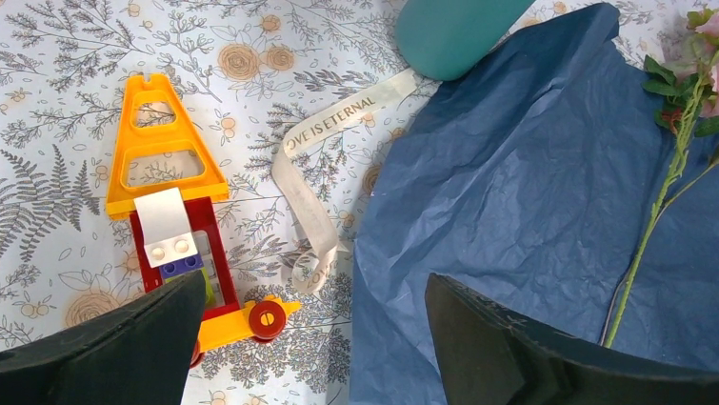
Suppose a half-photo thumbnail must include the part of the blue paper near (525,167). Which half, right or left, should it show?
right
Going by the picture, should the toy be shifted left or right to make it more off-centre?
left
